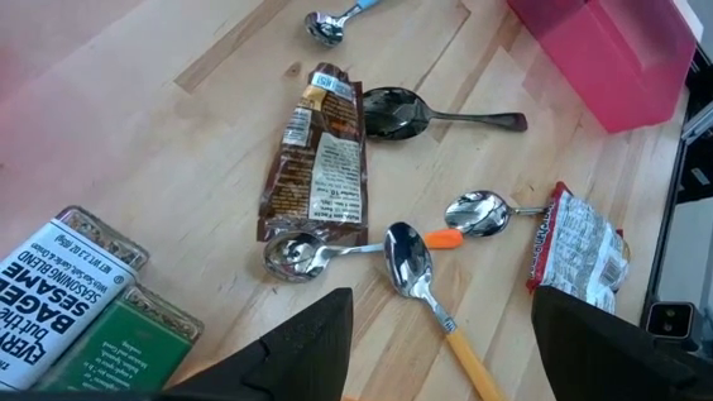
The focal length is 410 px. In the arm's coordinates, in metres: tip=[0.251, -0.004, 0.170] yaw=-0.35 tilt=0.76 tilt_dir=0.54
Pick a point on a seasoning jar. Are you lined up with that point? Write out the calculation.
Seasoning jar: pixel (66, 272)
Going straight down, the gripper lands at: (277, 313)
Error right in the image ≈ -0.105 m
Error up in the image ≈ 0.016 m
Image right, in the arm's axes = (cos(yaw), sin(yaw)) = (cos(-0.35), sin(-0.35)) = (0.939, -0.343)
Image up, in the arm's axes = (-sin(yaw), cos(yaw)) = (0.343, 0.939)
Move = error right × image right + error up × image up = -0.105 × (0.939, -0.343) + 0.016 × (0.343, 0.939) = (-0.093, 0.051) m
Target = tip + move = (0.251, -0.004) + (-0.093, 0.051) = (0.158, 0.047) m
Length of the move = √((-0.093)² + 0.051²) = 0.106 m
Lined up (within 0.02 m)? 0.106 ≥ 0.02, so no
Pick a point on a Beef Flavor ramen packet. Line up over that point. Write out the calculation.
Beef Flavor ramen packet: pixel (579, 263)
Going straight down, the gripper lands at: (277, 313)
Error right in the image ≈ 0.270 m
Error up in the image ≈ 0.047 m
Image right, in the arm's axes = (cos(yaw), sin(yaw)) = (cos(-0.35), sin(-0.35)) = (0.939, -0.343)
Image up, in the arm's axes = (-sin(yaw), cos(yaw)) = (0.343, 0.939)
Move = error right × image right + error up × image up = 0.270 × (0.939, -0.343) + 0.047 × (0.343, 0.939) = (0.270, -0.048) m
Target = tip + move = (0.251, -0.004) + (0.270, -0.048) = (0.521, -0.052) m
Length of the move = √(0.270² + (-0.048)²) = 0.274 m
Lined up already (within 0.02 m)? 0.274 ≥ 0.02, so no
